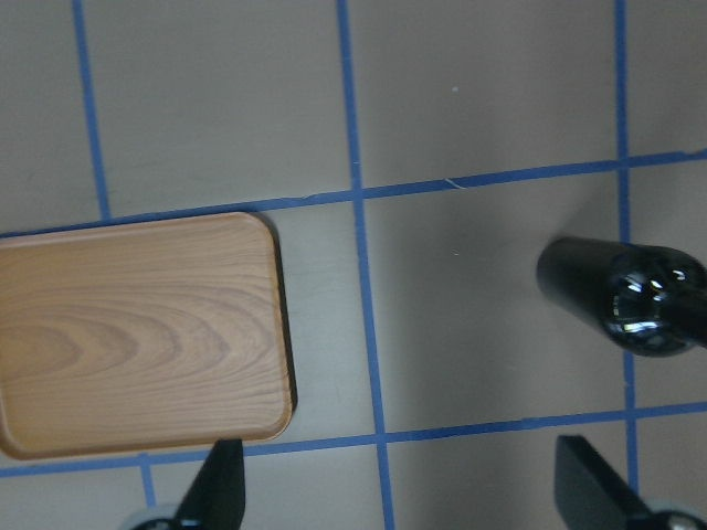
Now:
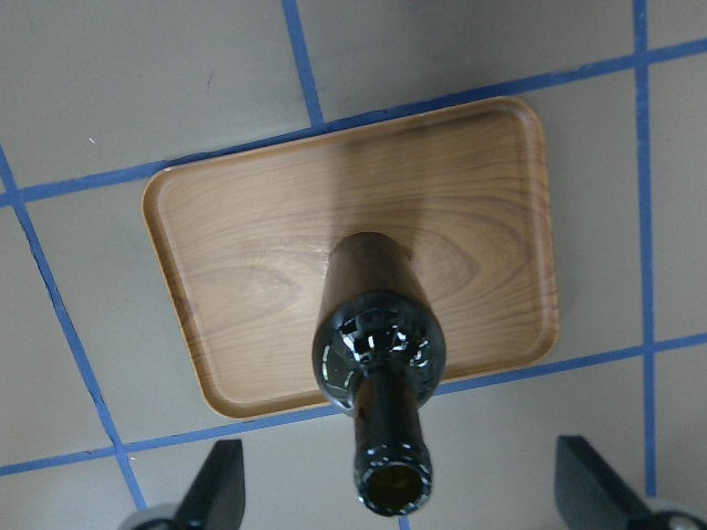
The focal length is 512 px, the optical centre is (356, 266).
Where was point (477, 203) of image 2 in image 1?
[228, 294]
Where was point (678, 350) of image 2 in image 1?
[409, 446]
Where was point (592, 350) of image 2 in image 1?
[330, 436]
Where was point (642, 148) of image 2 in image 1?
[362, 263]
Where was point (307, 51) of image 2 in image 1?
[101, 165]
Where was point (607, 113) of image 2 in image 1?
[331, 233]
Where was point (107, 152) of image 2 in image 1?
out of view
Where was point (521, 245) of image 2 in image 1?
[264, 333]
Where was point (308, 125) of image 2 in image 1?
[99, 218]
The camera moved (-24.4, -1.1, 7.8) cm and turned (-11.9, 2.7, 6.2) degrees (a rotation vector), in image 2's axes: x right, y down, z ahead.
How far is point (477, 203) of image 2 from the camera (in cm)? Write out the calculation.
Match in image 1: (228, 294)
Lens distortion: small
Corrected for the turn = (228, 294) rotated by (11.9, -2.7, -6.2) degrees = (199, 202)
Shift in x = 199 - 477 = -278 px
Pixels from centre = 199 - 356 = -157 px
Depth = (focal length * move right - pixels from centre * move ahead) / shift = (512 * (-24.4) - (-157) * 7.8) / (-278) = (-12492.8 - (-1224.6)) / (-278) = -11268.2 / (-278) = 40.5 cm
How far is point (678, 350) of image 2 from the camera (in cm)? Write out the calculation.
Match in image 1: (409, 446)
Lens distortion: small
Corrected for the turn = (409, 446) rotated by (11.9, -2.7, -6.2) degrees = (395, 328)
Shift in x = 395 - 678 = -283 px
Pixels from centre = 395 - 356 = 39 px
Depth = (focal length * move right - pixels from centre * move ahead) / shift = (512 * (-24.4) - 39 * 7.8) / (-283) = (-12492.8 - 304.2) / (-283) = -12797 / (-283) = 45.2 cm
